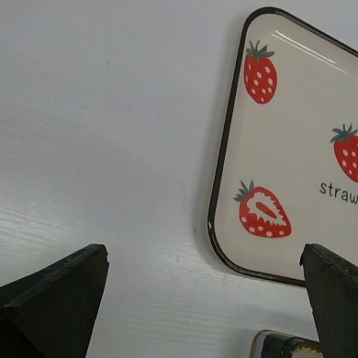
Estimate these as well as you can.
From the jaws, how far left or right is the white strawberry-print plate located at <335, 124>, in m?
right by 0.133 m
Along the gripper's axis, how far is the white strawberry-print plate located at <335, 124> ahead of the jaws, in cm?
about 23.3 cm
